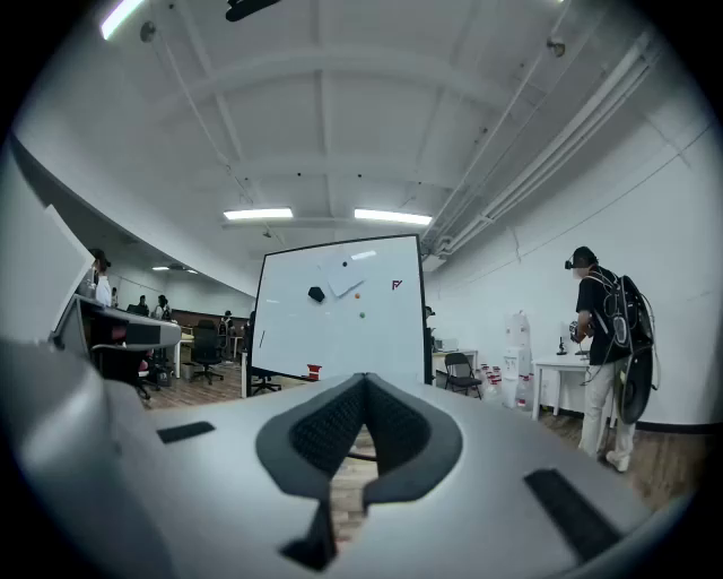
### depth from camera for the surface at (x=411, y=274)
38.3 inches

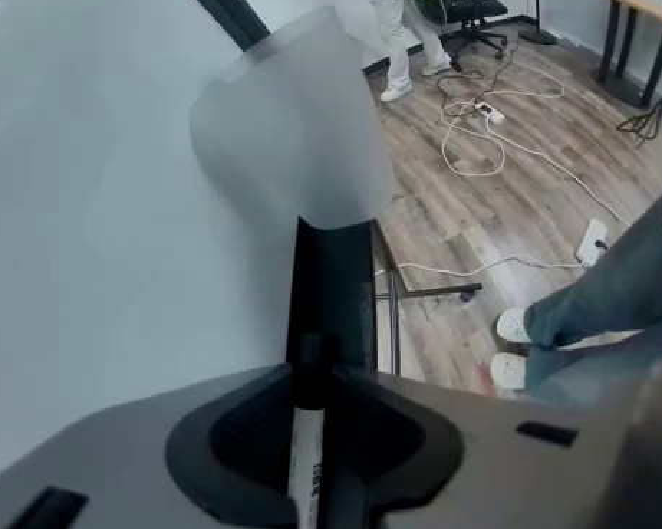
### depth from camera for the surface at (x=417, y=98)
48.1 inches

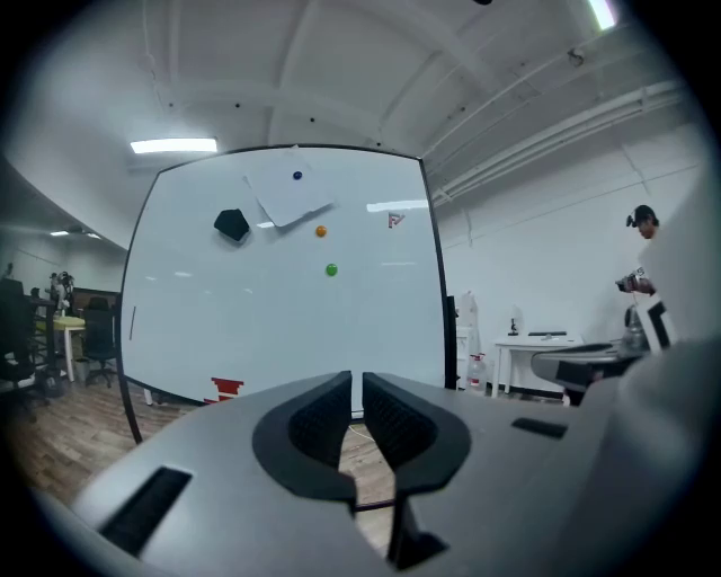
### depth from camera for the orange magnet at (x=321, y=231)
18.4 inches

